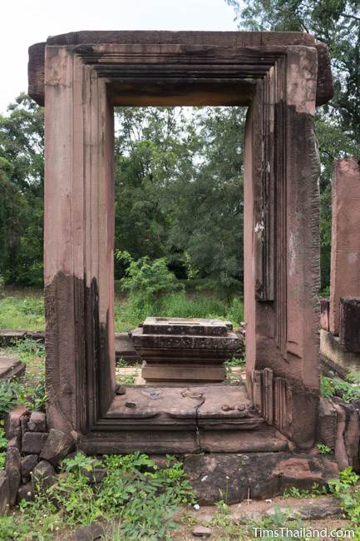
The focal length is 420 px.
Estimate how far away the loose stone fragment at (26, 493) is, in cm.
242.4
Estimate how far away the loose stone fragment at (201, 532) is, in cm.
215.6
